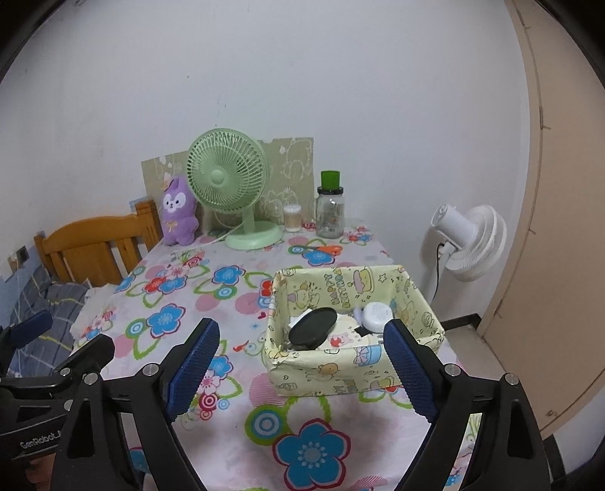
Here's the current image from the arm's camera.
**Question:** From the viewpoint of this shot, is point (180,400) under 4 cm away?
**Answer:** no

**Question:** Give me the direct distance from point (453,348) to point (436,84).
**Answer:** 129.0 cm

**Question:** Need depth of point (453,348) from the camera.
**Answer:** 105.1 cm

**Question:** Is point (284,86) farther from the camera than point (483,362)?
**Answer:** no

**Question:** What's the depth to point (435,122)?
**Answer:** 61.1 cm

